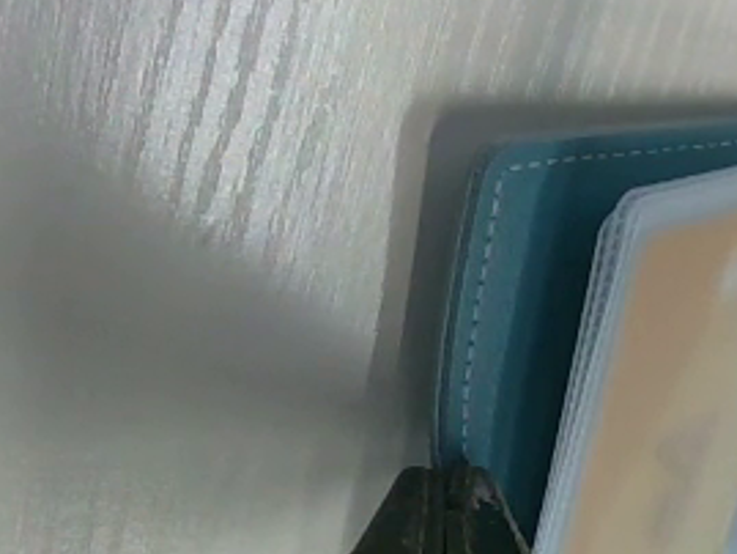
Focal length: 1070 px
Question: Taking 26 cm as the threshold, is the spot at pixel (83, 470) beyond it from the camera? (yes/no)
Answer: No

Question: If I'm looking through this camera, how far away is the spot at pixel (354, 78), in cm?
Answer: Estimated at 12.7 cm.

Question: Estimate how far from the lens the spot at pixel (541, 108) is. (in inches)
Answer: Approximately 5.6 in.

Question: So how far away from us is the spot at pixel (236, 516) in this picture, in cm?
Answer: The depth is 14.6 cm.

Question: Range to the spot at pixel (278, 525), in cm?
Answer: Somewhere near 15.0 cm.

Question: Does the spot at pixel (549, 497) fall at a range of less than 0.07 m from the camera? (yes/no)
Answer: No

